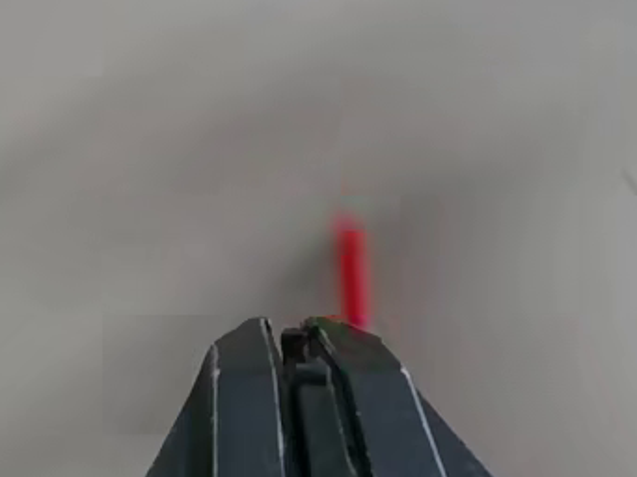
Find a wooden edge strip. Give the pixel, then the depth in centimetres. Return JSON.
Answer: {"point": null, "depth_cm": null}
Of the spot at pixel (323, 341) and the thin red strip, which sits deeper in the scene? Return JSON.
Answer: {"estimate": "thin red strip"}
How far does the camera sit from the spot at pixel (276, 254) in centimetres? No need to be exact. Return JSON.
Answer: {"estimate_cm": 12}
